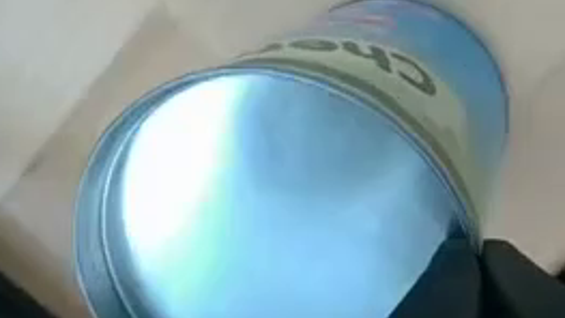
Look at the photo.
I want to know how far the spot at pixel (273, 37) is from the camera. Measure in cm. ~20.2 centimeters
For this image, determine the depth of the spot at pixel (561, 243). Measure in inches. ~8.1 inches
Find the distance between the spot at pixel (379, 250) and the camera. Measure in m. ~0.116 meters
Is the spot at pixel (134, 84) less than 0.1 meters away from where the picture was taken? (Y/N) N
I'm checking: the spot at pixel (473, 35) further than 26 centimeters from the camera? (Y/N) N
